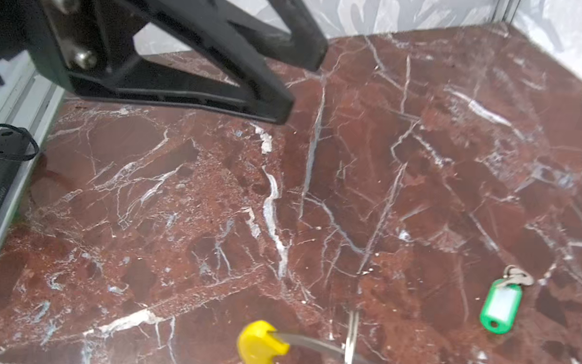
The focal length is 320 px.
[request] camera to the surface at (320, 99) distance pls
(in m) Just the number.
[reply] 0.433
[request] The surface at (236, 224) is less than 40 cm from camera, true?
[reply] Yes
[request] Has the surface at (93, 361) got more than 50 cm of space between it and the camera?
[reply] No
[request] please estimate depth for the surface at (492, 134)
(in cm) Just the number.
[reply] 36.9
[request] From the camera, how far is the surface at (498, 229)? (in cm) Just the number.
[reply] 28.1
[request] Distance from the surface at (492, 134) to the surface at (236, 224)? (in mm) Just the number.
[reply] 316
